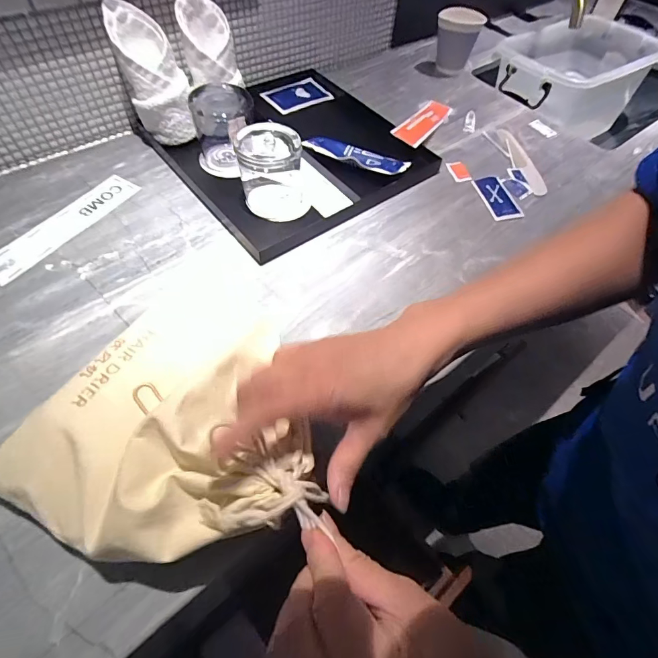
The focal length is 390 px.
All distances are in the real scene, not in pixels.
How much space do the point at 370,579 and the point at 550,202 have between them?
0.585 meters

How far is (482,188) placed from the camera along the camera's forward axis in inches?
22.48

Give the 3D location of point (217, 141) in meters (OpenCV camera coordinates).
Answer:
(-0.158, -0.270, 0.579)

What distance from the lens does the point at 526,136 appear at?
663 millimetres

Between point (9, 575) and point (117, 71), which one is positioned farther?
point (117, 71)

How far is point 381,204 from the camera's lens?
0.534 meters

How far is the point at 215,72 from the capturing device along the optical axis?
0.554 metres

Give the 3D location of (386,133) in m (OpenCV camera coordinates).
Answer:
(0.087, -0.293, 0.587)

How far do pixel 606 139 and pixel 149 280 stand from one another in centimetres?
112.6

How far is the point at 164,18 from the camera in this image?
0.563m

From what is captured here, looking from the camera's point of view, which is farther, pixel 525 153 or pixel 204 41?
pixel 525 153

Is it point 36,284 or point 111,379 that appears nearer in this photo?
point 111,379

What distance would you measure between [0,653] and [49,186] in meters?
0.513

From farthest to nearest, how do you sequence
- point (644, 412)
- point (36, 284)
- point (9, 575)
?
point (36, 284) > point (9, 575) > point (644, 412)

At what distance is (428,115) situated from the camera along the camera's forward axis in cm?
66.9

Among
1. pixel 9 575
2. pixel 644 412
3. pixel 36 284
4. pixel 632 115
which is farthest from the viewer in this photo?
pixel 632 115

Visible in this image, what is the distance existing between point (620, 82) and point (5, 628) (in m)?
1.270

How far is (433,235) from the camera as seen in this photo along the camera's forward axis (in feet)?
1.688

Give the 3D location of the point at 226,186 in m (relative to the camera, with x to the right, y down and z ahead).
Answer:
(-0.138, -0.195, 0.549)

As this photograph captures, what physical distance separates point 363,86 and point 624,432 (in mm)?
737

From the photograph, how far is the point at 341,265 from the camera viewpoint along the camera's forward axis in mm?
473

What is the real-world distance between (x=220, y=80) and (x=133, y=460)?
0.524m

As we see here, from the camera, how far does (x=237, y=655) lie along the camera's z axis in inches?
28.98
